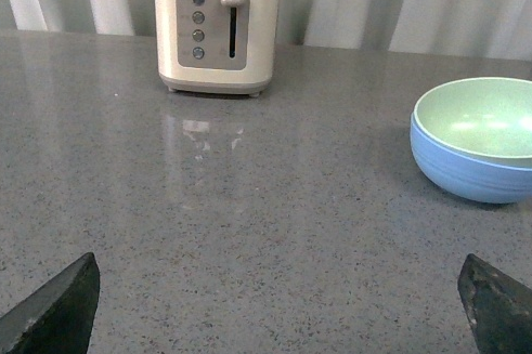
Check the distance from my fingertips to the green bowl at (513, 122).
(A) 15.7 cm
(B) 25.8 cm
(C) 42.4 cm
(C) 42.4 cm
If we only count the gripper's forward direction, how far is the blue bowl at (477, 180) from the fingertips?
(A) 22.8 cm
(B) 14.7 cm
(A) 22.8 cm
Find the left/right offset of the blue bowl at (477, 180) relative to the tips of the gripper.
(A) left: 19.1 cm
(B) right: 19.1 cm
(B) right: 19.1 cm
